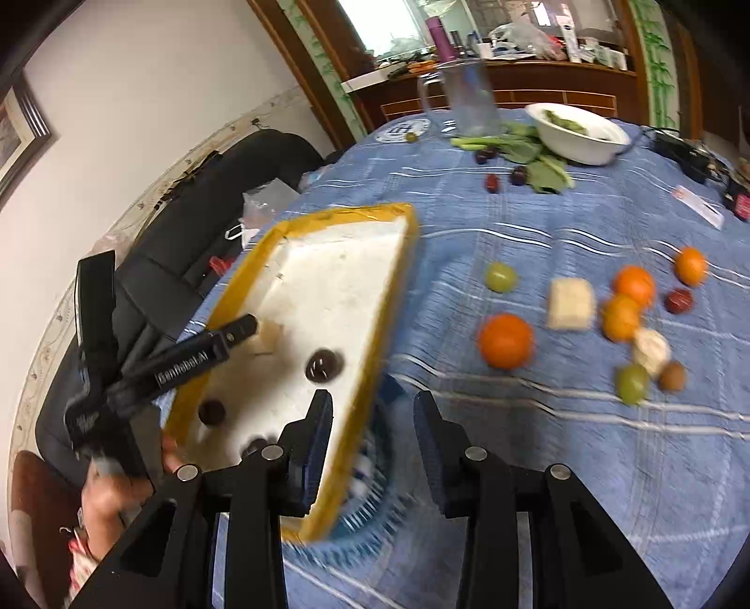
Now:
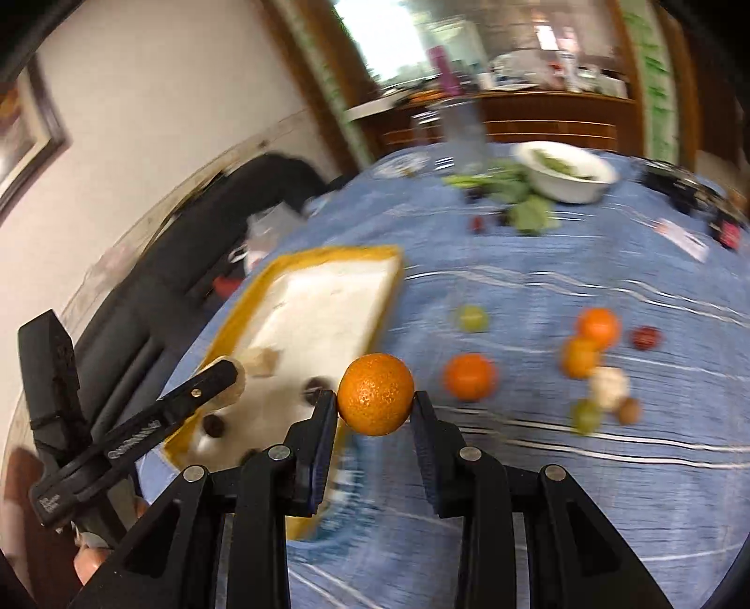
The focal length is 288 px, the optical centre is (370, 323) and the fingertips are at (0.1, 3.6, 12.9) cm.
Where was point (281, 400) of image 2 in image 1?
[285, 379]
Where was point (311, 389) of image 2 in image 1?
[319, 362]
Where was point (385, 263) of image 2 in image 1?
[397, 223]
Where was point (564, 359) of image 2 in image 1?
[602, 321]
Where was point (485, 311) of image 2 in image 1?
[513, 269]
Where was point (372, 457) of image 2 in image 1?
[398, 441]
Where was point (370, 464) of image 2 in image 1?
[396, 450]
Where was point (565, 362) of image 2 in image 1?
[602, 324]
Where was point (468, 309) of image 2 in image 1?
[495, 267]
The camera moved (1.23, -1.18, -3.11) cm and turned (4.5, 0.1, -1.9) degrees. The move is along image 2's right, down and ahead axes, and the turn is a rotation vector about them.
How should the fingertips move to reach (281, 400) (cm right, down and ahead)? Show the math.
In image 1: (285, 379)
Lens distortion: small
Corrected for the turn = (285, 379) rotated by (-4.5, -0.1, 1.9) degrees = (281, 400)
Shift in x = 281 - 281 = 0 px, too small to triangulate
Depth ≈ 27.0 cm
Right of the camera ≈ -8.9 cm
Down from the camera ≈ 7.7 cm
From the fingertips = (right, down, depth) - fingertips = (-8.9, 7.7, 27.0) - (0.1, 3.6, 12.9) = (-9.0, 4.1, 14.1) cm
Between the fingers? no
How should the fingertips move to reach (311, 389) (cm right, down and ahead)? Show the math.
In image 1: (319, 362)
Lens distortion: small
Corrected for the turn = (319, 362) rotated by (-4.5, -0.1, 1.9) degrees = (316, 384)
Shift in x = 316 - 311 = 5 px, too small to triangulate
Depth ≈ 24.1 cm
Right of the camera ≈ -5.1 cm
Down from the camera ≈ 5.7 cm
From the fingertips = (right, down, depth) - fingertips = (-5.1, 5.7, 24.1) - (0.1, 3.6, 12.9) = (-5.2, 2.1, 11.2) cm
Between the fingers? no
